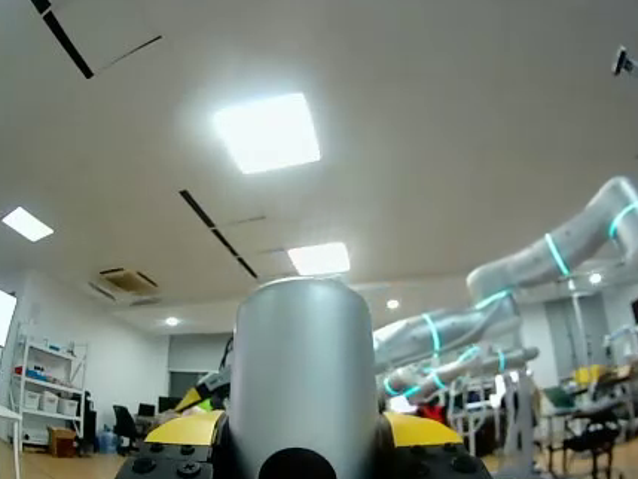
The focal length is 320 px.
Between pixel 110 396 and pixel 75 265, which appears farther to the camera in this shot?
pixel 110 396

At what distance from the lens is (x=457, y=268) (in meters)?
3.833

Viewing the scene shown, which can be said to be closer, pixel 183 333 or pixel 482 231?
pixel 482 231

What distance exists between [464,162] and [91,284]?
4.902 m

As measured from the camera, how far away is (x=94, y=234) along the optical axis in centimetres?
278.5

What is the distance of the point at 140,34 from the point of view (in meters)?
1.268

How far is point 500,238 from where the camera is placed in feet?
10.599

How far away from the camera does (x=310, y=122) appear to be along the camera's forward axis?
1.926 m

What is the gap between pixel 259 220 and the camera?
2.901 metres

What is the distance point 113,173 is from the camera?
214.0cm

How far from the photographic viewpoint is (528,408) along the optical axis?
5.049 feet

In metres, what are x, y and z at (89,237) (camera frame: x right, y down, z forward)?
(-2.505, -0.110, 2.810)

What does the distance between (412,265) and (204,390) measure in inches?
140.88

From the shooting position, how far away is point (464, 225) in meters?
3.047

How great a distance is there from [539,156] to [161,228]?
3553mm

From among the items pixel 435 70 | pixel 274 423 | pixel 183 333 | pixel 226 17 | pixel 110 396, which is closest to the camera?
pixel 274 423

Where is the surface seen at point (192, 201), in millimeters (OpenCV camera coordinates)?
(-1087, -351, 2573)

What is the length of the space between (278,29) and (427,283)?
3.595m

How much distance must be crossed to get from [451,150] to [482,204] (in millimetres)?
829

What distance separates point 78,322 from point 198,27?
15.231ft

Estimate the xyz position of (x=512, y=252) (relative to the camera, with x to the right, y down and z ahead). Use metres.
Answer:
(2.456, 0.087, 3.474)

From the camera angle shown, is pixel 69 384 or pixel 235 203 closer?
pixel 235 203

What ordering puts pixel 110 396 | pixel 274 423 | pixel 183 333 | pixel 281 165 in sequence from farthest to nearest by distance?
pixel 183 333 → pixel 110 396 → pixel 281 165 → pixel 274 423
